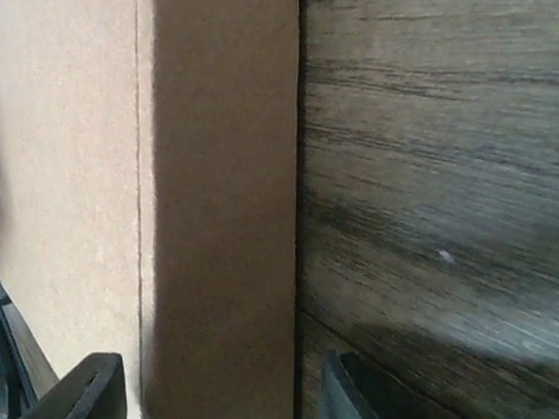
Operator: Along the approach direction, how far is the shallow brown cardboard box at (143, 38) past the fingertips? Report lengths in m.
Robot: Approximately 0.018 meters.
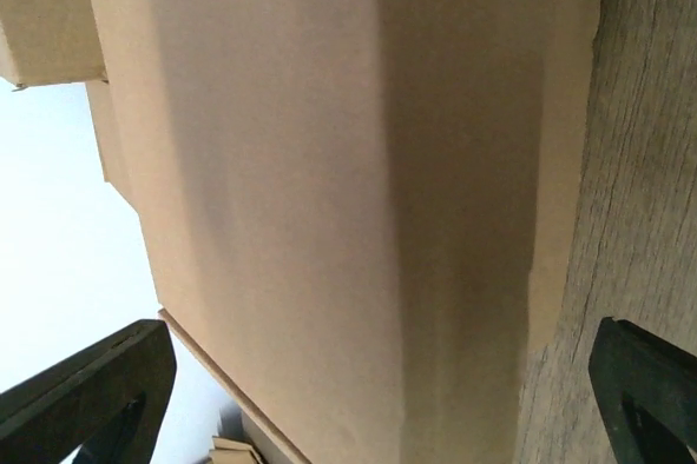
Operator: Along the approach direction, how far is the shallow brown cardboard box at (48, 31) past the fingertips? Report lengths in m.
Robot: Approximately 0.116 meters.
